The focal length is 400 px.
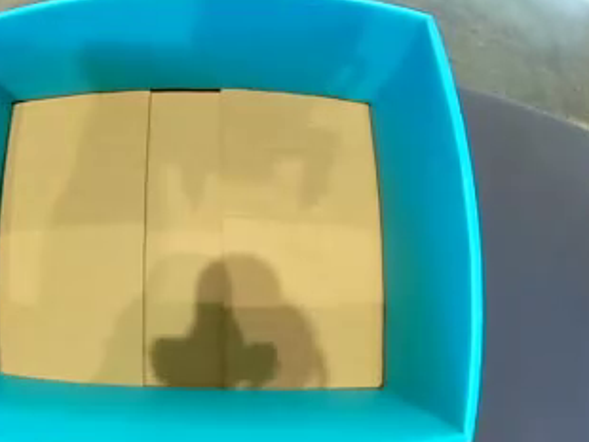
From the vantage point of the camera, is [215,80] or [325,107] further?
[325,107]

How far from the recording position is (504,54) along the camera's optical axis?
1.471 meters

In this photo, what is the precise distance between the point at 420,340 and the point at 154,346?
0.709ft

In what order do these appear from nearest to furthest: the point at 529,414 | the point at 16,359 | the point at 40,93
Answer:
the point at 16,359 < the point at 40,93 < the point at 529,414

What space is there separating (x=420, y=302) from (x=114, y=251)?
0.830 feet

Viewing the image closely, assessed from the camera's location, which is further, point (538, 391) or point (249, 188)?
point (538, 391)

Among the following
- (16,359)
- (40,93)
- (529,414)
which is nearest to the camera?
(16,359)

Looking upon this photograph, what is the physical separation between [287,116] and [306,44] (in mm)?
84

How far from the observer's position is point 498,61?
4.752 ft

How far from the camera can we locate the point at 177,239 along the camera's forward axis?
330mm

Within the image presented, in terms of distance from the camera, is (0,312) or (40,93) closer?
(0,312)

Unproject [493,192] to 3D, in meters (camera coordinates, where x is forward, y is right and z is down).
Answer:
(0.417, 0.225, -0.042)

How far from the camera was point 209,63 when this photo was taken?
32.6 cm

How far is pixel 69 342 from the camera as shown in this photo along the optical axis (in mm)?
292

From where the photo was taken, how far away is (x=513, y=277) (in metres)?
0.402

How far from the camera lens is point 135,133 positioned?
0.342 m

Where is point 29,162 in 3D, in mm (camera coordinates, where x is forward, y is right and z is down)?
(315, -240, -67)

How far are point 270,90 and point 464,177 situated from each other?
20.7cm

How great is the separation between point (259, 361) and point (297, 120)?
0.729 feet

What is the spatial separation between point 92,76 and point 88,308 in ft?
0.690

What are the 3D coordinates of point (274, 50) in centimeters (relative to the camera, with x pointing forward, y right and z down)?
(31.3, -1.0, -14.3)

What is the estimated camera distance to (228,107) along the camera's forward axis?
36.5 centimetres

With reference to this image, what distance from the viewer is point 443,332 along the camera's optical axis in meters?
0.256
